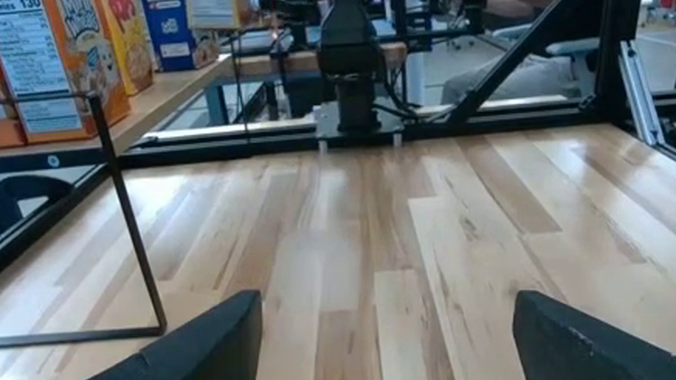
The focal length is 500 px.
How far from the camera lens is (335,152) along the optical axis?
733mm

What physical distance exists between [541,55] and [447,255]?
1.451 feet

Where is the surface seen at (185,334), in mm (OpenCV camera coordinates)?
(-25, 24, 81)

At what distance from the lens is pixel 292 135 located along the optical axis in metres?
0.78

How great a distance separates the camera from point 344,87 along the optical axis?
2.387 ft

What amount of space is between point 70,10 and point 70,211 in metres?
0.37

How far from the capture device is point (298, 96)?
79.86 inches

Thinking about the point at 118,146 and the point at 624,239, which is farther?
the point at 624,239

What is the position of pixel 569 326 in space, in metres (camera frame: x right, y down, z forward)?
(0.040, 0.023, 0.083)

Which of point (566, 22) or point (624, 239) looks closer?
point (624, 239)

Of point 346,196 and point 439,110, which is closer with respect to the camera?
point 346,196

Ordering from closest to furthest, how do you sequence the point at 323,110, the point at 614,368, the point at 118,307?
1. the point at 614,368
2. the point at 118,307
3. the point at 323,110

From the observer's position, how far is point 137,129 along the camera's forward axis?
1.213 ft

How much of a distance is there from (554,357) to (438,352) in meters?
0.25

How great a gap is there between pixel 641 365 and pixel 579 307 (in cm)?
31.8

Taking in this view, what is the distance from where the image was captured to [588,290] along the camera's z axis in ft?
1.22

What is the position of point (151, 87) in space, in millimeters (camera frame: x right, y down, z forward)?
(-183, -100, 505)

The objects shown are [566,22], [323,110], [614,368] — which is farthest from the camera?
[323,110]

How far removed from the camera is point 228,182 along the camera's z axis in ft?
2.19

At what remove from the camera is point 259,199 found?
23.82 inches

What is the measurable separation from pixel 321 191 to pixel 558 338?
525mm

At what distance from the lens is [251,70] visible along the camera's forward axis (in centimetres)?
180.2

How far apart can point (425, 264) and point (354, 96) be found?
0.36 meters
